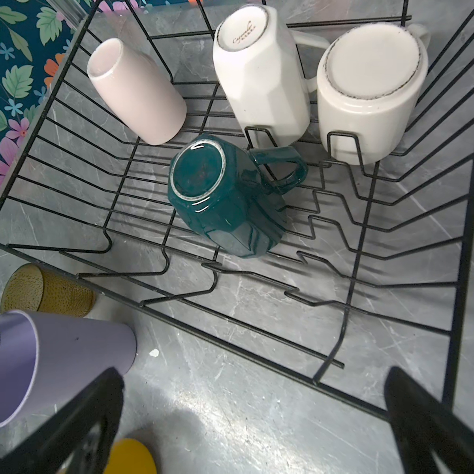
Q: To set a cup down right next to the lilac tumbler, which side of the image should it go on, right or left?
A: left
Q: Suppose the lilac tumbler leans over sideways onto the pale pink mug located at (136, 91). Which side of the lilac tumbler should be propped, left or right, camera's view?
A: right
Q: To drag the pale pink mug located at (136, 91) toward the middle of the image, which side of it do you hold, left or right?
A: right
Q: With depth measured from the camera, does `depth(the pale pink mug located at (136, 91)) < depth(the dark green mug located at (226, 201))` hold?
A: no
